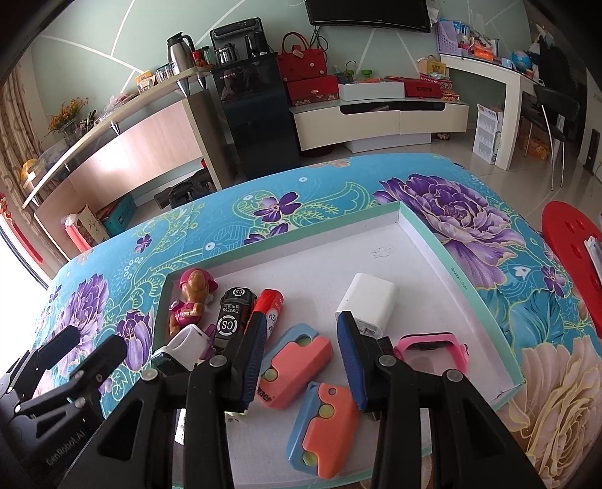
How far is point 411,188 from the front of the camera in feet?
0.955

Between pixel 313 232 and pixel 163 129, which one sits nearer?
pixel 313 232

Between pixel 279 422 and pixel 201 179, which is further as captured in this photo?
pixel 201 179

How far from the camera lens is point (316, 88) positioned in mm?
1076

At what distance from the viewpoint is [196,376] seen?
0.215 feet

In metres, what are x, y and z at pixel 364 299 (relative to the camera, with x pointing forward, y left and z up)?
(0.174, -0.051, -0.032)

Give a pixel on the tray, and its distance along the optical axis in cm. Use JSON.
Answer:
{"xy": [439, 282], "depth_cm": 19.5}

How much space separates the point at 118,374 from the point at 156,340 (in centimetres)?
9.9

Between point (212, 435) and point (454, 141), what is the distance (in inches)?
78.70

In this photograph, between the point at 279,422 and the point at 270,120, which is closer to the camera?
the point at 279,422

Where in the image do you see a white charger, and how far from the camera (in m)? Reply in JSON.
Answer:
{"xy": [370, 301], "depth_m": 0.172}

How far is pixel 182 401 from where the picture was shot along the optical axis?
6.3 centimetres

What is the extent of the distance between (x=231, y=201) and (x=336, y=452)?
351 millimetres

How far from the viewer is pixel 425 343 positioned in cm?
14.5

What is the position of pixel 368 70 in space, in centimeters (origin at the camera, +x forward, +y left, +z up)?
(112.9, -46.6, 127.6)

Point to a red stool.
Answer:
(572,248)

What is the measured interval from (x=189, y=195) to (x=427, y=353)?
1.197 meters

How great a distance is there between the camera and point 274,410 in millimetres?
151

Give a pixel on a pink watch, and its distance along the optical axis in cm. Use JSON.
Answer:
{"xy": [432, 352], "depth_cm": 15.2}

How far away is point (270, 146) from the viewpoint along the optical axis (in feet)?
3.679

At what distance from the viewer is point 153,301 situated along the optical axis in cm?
25.7
